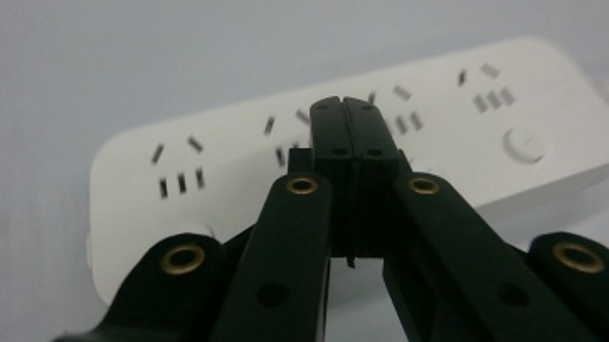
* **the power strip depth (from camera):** 5.7 in
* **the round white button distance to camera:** 5.5 in
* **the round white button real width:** 0.6 in
